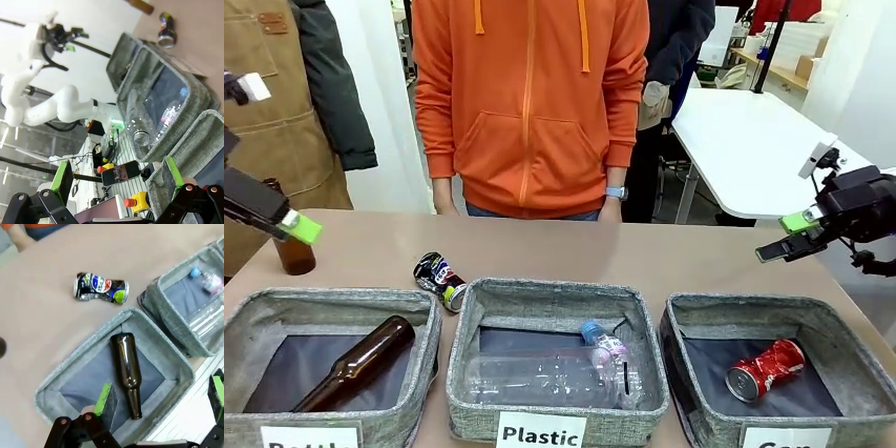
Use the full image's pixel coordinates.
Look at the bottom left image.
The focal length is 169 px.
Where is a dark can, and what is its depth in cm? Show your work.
Pixel: (101, 288)
Opposite edges: (74, 285), (129, 290)
Size in the image = sqrt((129 - 74)**2 + (290 - 285)**2) = 55 px
Actual size ~ 12.6 cm
Distance = focal length * actual size / size in the image = 169 * 12.6 / 55 = 38.7 cm
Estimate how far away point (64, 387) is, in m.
0.35
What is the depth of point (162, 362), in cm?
41.4
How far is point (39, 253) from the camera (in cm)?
39.5
